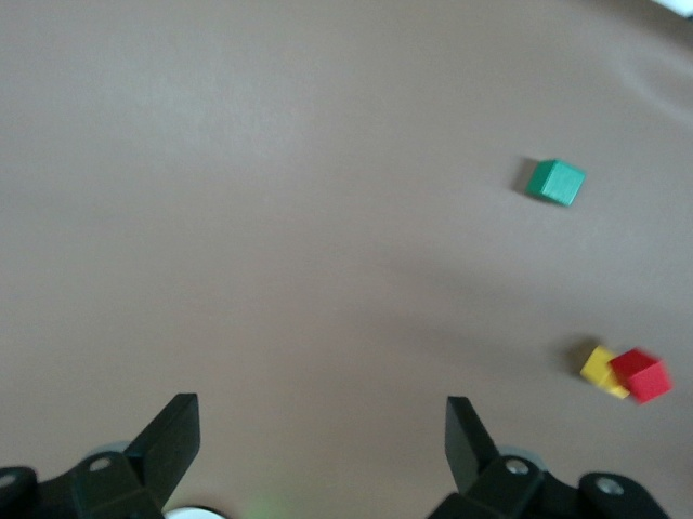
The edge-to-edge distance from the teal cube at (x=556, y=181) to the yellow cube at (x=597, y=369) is 24 centimetres.
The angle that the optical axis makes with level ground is 80 deg.
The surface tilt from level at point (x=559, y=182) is 0 deg.
